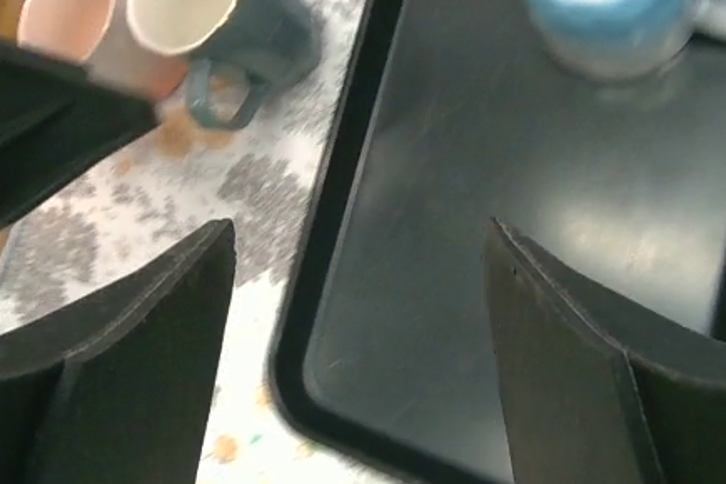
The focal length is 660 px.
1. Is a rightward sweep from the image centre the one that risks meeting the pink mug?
no
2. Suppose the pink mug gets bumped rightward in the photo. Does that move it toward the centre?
yes
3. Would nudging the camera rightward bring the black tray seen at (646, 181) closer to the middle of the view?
yes
